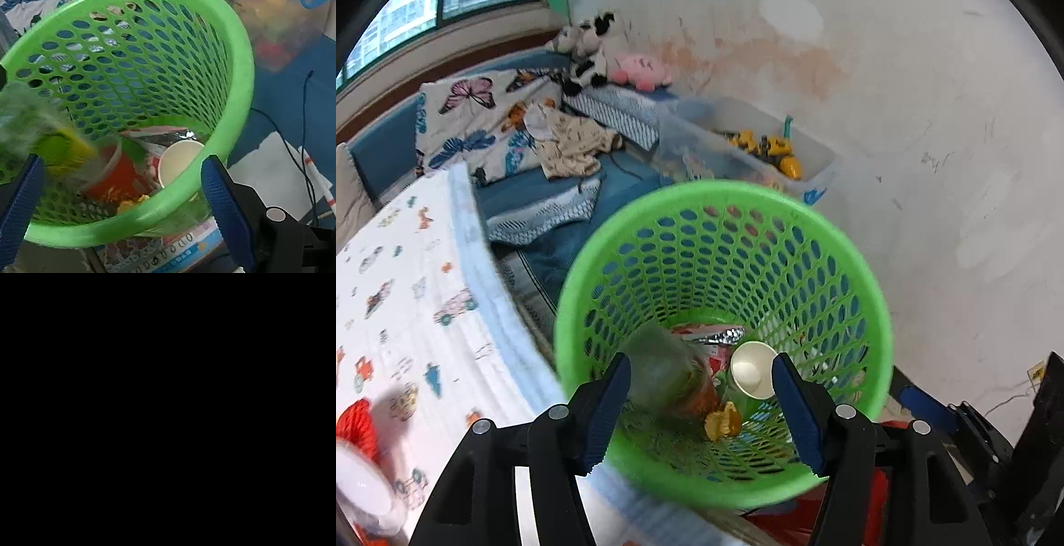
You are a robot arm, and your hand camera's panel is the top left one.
How far away does the spot at pixel (239, 179) sit from the point where this was shot? A rough figure will do.
48 cm
Is the spot at pixel (243, 243) located more distant from the camera compared to the green perforated plastic basket near (243, 51)? True or false?
false
How far back from the lens is the spot at pixel (303, 26)? A rough figure will do.
55 cm
The spot at pixel (133, 243) vs the spot at pixel (308, 240): is the first one nearer the camera? True or false?
false
How far from the green perforated plastic basket near (243, 51) is the spot at pixel (239, 179)? A rough figure will do.
34 cm
Relative to the camera, is the spot at pixel (280, 151) farther off than the spot at pixel (204, 42)? True or false?
true
how far apart the spot at pixel (204, 42) and the spot at pixel (280, 151)
A rough figure will do.
32 cm
Report the point-to-point distance between the spot at pixel (303, 26) and the spot at pixel (243, 243). A rough figure will do.
62 cm
